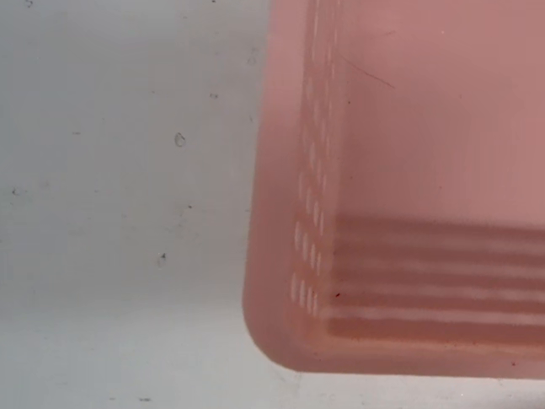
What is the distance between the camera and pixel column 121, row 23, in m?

0.288 meters

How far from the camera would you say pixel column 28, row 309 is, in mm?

261 millimeters

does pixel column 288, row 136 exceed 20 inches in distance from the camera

no

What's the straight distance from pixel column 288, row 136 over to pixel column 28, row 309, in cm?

14.0 centimeters

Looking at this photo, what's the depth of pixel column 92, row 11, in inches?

11.4 inches

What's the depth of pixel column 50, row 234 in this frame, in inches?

10.5 inches

